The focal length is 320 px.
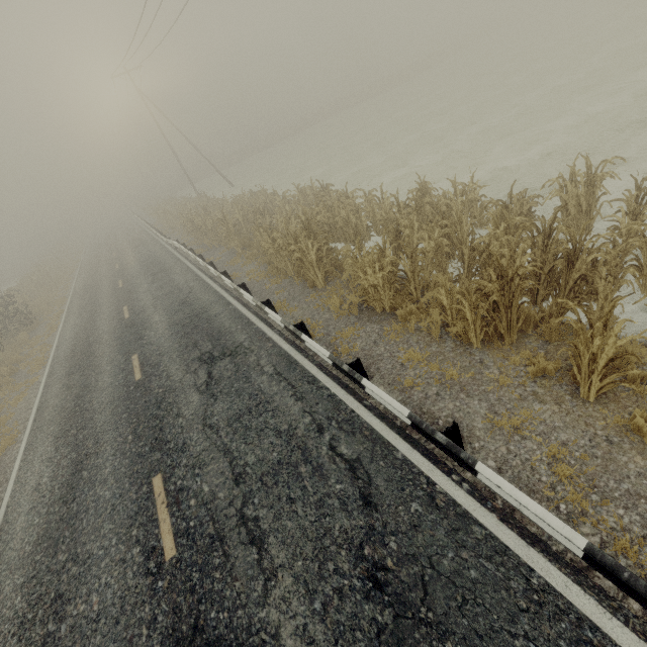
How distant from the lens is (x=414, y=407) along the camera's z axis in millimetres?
5535

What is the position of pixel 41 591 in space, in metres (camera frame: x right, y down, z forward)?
(-4.61, 4.39, 5.30)

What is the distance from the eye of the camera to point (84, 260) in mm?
33438

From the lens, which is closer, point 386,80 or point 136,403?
point 136,403

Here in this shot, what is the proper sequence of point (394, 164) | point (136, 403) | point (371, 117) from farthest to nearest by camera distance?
point (371, 117), point (394, 164), point (136, 403)

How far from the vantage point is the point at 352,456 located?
16.6 ft

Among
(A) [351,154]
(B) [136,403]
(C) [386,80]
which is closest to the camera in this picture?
(B) [136,403]

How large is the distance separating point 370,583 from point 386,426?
2122mm

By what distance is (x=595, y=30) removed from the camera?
88.1ft

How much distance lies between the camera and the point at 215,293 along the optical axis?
12562 mm

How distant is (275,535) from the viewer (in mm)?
4523

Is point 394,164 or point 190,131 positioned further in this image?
point 190,131

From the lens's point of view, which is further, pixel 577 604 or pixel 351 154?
pixel 351 154

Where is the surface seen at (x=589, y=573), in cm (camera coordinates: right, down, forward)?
(269, 253, 327)

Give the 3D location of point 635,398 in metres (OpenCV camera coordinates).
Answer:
(4.21, 1.02, 4.37)

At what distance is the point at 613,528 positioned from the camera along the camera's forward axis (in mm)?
3488

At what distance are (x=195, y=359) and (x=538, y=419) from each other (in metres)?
8.04

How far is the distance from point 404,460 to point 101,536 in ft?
17.8

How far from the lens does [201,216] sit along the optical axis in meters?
18.6

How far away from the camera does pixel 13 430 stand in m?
10.6

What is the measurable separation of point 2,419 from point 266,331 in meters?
10.5
